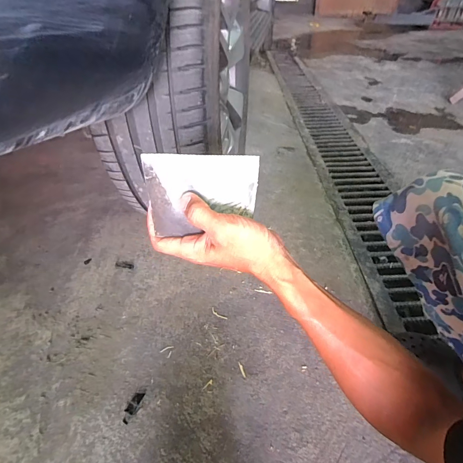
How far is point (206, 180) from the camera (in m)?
0.33
